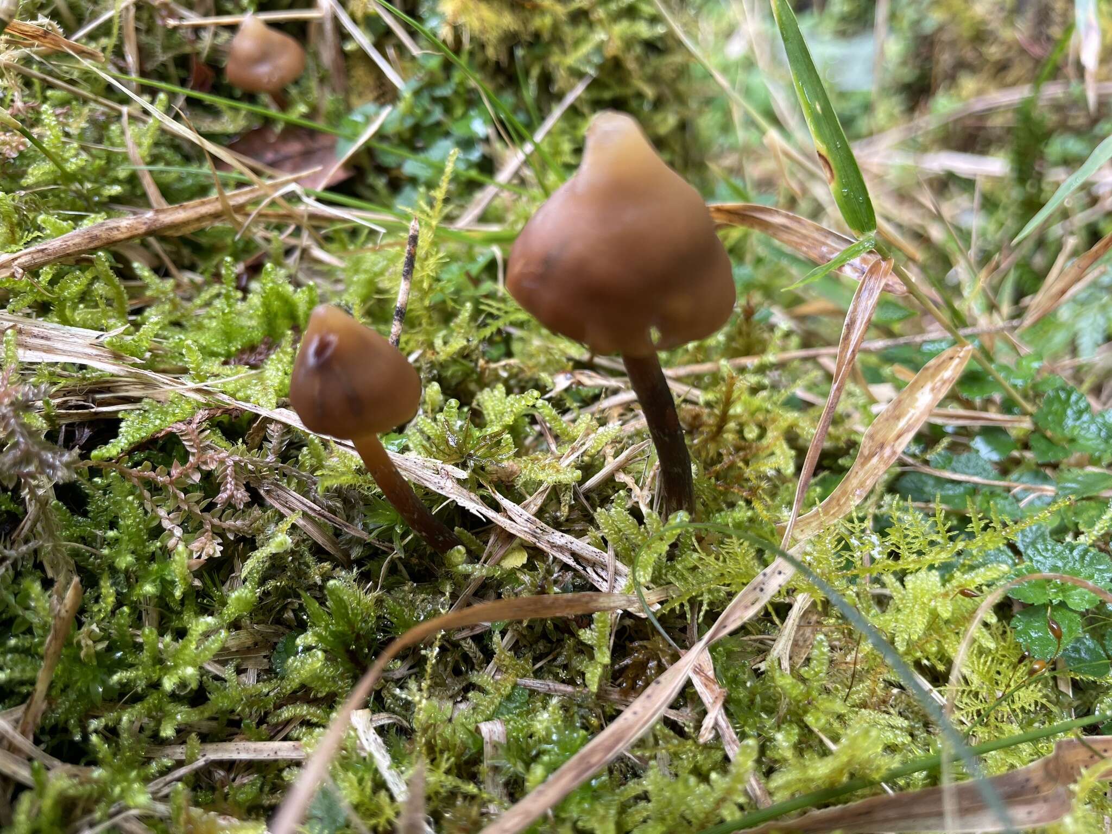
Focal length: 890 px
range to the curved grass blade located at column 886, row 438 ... 114mm.
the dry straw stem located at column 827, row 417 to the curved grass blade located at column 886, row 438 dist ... 12mm.
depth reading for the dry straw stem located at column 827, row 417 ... 108mm.
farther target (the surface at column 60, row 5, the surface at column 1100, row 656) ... The surface at column 60, row 5.
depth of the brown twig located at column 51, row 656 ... 97mm.
